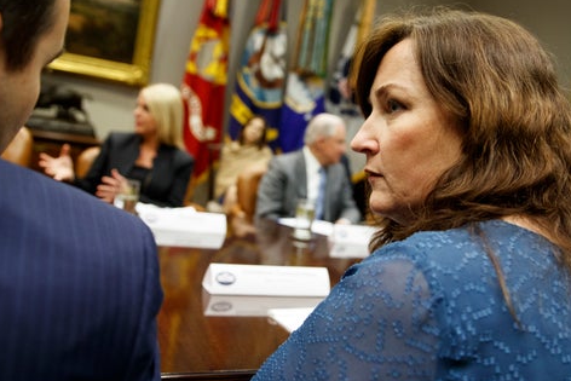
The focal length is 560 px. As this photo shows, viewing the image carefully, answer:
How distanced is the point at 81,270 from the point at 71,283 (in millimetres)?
14

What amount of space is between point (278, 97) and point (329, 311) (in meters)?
5.07

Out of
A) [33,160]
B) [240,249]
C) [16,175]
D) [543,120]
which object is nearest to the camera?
[16,175]

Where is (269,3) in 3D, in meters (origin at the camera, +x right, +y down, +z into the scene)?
(-0.16, -1.83, 5.50)

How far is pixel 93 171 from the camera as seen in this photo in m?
3.27

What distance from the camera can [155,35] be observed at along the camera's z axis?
5476mm

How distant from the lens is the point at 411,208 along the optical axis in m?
0.93

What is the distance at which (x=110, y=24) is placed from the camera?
5.29m

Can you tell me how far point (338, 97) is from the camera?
6.04m

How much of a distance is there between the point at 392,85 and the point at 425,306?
0.44 meters

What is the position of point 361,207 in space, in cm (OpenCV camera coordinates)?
(81, 18, 597)

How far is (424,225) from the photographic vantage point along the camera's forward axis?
2.69ft

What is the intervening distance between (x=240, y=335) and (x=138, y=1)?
4.76 metres

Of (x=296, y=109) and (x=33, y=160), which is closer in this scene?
(x=33, y=160)

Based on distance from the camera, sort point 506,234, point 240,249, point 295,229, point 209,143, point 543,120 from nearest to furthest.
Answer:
point 506,234
point 543,120
point 240,249
point 295,229
point 209,143

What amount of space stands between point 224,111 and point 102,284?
5485 mm

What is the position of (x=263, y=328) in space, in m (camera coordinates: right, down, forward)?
(-0.05, 0.32, 1.34)

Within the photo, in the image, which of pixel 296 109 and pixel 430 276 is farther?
pixel 296 109

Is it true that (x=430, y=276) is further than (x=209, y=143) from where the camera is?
No

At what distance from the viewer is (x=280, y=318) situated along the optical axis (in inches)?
54.7

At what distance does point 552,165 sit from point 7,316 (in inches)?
28.7

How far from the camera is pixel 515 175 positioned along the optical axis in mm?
803

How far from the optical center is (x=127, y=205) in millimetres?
2257
